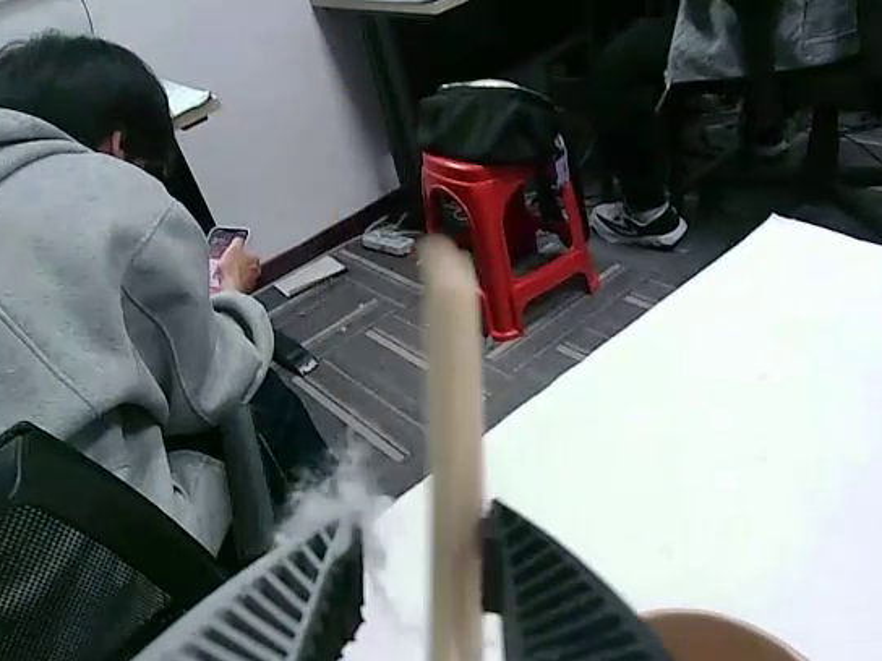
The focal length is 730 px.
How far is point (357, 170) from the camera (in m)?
2.313
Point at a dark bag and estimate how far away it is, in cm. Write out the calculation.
Position in the image: (480, 122)
Opposite edges: (419, 122), (561, 122)
Size in pixels = 561 − 419 = 142 px
Physical size ≈ 33.9 cm
Depth = focal length × physical size / size in pixels = 730 × 33.9 / 142 = 174.3 cm
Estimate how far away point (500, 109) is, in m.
1.626
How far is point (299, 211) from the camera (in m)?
2.254
